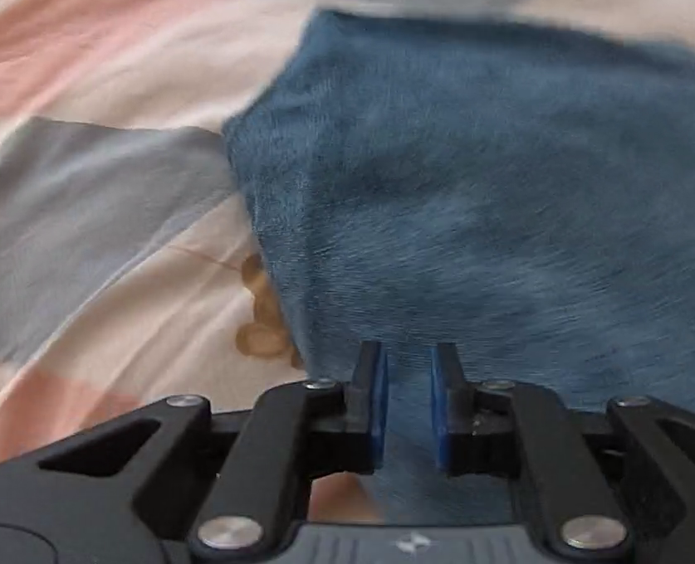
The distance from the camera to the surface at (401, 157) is 21.7 cm.
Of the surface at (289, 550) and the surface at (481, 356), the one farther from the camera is the surface at (481, 356).
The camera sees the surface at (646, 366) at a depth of 18.7 cm.
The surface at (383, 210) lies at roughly 21.0 cm from the camera.
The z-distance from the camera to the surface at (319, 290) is 20.2 cm.
